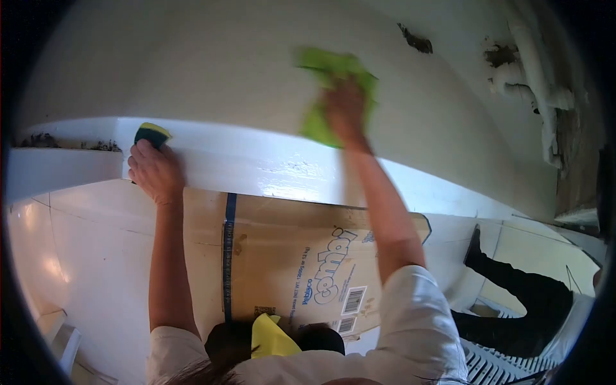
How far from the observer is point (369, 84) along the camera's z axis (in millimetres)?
375

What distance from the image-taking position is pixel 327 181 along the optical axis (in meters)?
0.398

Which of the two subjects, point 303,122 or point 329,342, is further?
point 329,342

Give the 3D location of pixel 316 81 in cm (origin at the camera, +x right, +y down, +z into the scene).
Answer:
(1.1, -22.4, 34.6)

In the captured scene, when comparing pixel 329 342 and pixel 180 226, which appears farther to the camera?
pixel 329 342

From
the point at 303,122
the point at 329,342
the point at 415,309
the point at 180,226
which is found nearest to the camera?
the point at 415,309

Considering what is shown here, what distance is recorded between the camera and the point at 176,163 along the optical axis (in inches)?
11.00

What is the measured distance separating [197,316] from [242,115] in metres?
0.523

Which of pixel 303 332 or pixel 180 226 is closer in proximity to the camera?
pixel 180 226

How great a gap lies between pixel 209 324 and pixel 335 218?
473 millimetres

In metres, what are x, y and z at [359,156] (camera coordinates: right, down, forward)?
(0.091, -0.071, 0.359)

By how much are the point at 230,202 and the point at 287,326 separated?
436 millimetres

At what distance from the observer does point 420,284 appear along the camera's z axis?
0.212 meters

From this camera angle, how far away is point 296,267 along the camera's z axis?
0.486 metres

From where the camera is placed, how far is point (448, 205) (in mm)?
577

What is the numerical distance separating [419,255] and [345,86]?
33.8 cm

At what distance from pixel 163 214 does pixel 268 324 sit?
392 mm

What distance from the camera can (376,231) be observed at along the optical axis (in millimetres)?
326

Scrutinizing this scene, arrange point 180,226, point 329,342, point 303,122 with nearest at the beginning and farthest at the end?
1. point 180,226
2. point 303,122
3. point 329,342

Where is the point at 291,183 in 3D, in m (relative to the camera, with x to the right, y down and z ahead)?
(-0.037, -0.020, 0.370)

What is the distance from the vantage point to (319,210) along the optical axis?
46.7 centimetres

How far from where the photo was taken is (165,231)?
0.244 metres

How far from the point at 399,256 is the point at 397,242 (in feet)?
0.072
